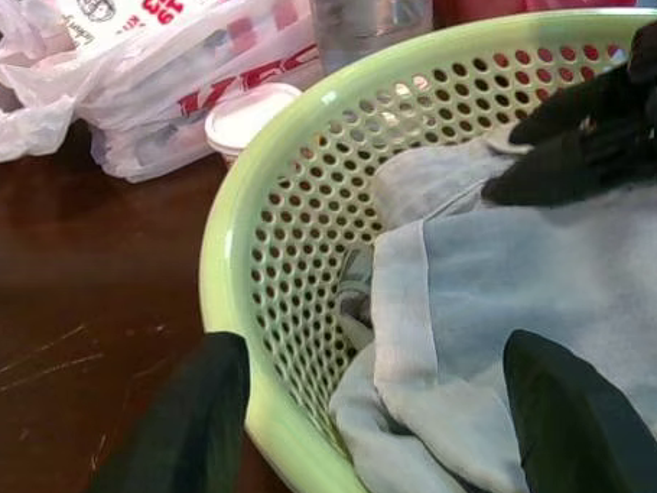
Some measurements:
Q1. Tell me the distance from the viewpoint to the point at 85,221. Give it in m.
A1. around 0.391 metres

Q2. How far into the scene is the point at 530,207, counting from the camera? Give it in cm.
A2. around 23.5 centimetres

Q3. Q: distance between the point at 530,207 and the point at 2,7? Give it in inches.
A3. around 14.4 inches

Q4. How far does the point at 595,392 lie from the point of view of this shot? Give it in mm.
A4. around 79 millimetres

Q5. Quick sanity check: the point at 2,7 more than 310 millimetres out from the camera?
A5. yep

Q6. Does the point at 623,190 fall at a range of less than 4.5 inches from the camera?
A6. nope

